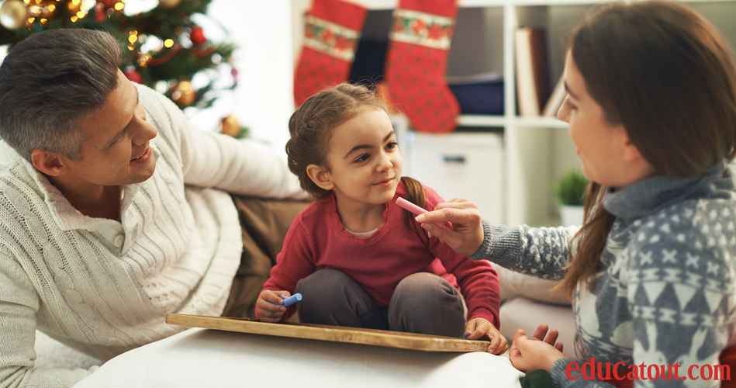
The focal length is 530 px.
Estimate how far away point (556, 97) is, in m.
2.04
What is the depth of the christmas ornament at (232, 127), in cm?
184.5
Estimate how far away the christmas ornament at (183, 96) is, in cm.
164.9
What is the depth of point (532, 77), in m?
2.09
